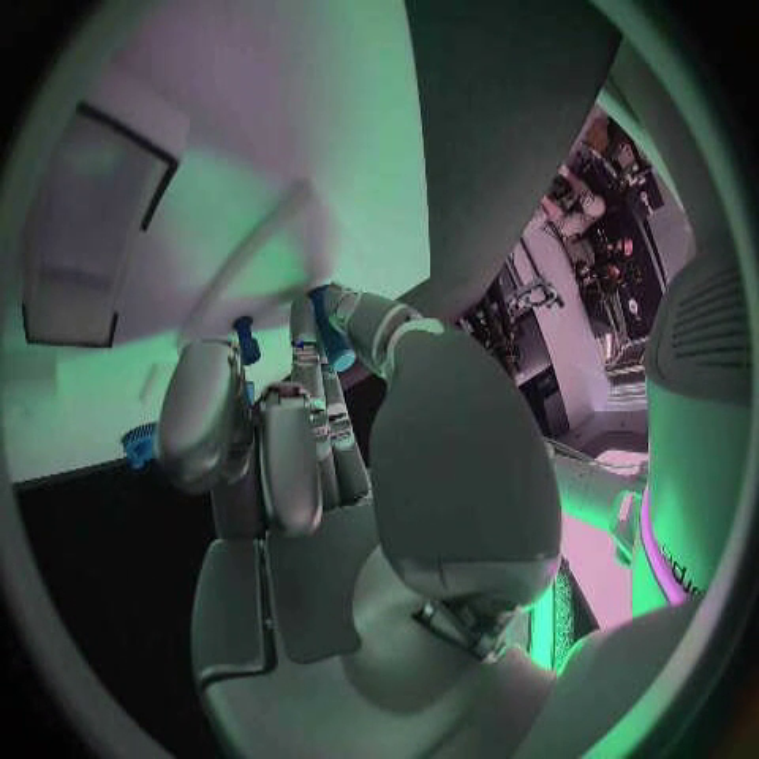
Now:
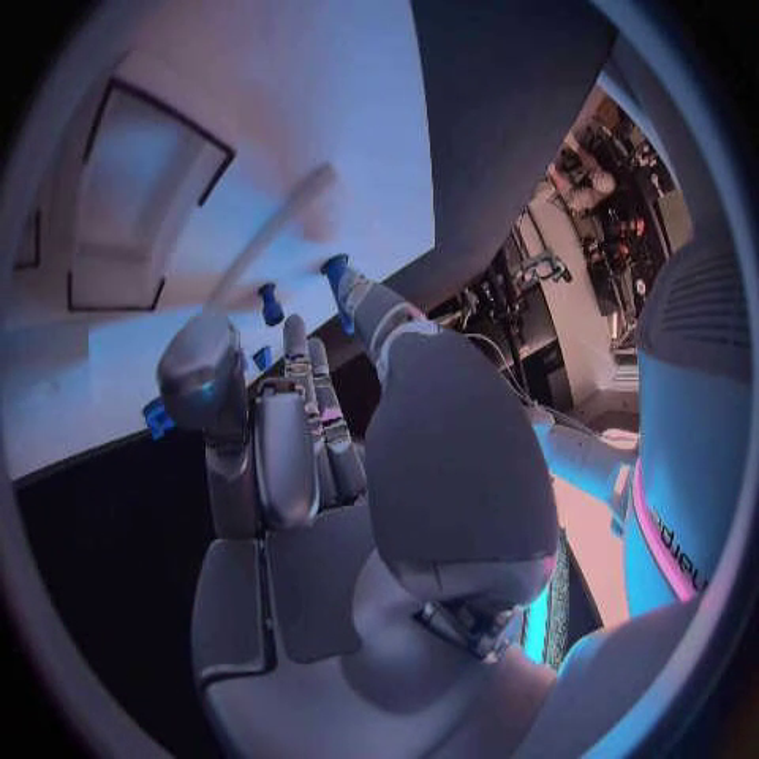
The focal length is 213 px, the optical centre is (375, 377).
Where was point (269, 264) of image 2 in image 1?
[243, 295]
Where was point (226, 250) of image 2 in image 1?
[193, 279]
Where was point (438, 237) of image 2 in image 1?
[434, 266]
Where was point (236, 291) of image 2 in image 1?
[207, 326]
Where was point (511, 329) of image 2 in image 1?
[507, 358]
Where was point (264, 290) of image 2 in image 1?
[239, 324]
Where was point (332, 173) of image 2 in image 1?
[312, 191]
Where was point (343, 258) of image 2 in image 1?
[329, 287]
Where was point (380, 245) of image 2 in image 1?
[370, 276]
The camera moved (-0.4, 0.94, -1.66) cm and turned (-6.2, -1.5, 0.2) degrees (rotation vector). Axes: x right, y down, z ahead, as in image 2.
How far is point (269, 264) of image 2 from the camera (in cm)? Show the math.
Same point in image 1: (243, 295)
Lens distortion: too large to triangulate
Depth by eye: about 11.2 cm
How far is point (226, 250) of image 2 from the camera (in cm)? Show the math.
Same point in image 1: (193, 279)
Lens distortion: too large to triangulate
Depth by eye: about 8.5 cm
